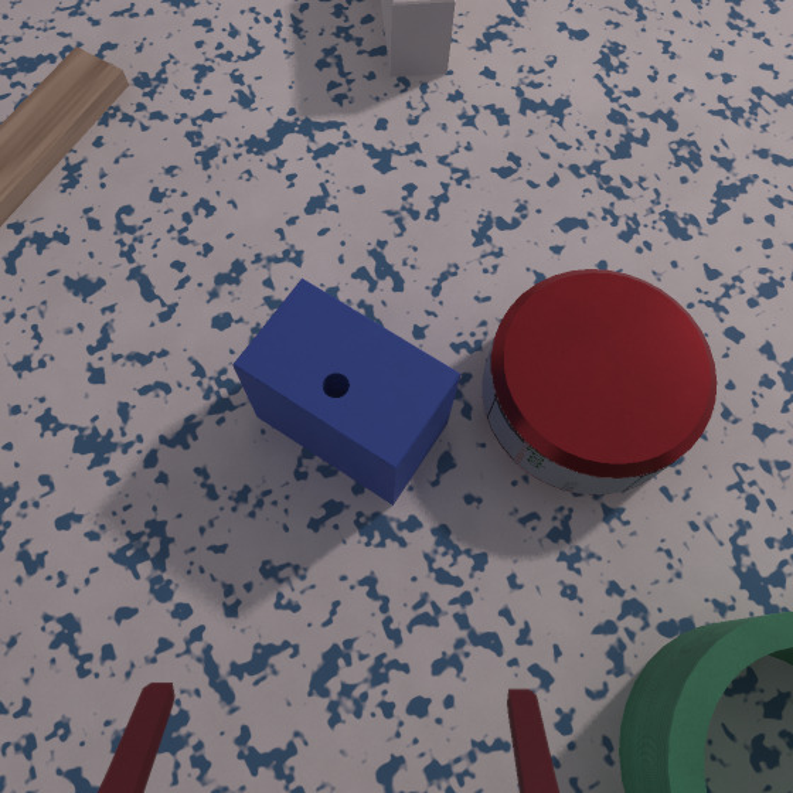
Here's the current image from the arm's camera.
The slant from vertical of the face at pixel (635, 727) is 0 deg.
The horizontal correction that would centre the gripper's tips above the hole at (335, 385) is 9.5 cm.
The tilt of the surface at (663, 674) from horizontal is 90 deg.
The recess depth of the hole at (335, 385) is 1.6 cm.
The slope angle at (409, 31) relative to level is 90 deg.
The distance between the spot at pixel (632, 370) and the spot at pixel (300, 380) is 12.2 cm.
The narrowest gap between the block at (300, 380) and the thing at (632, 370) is 1.5 cm.
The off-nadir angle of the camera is 21 deg.
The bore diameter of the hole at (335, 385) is 0.9 cm.
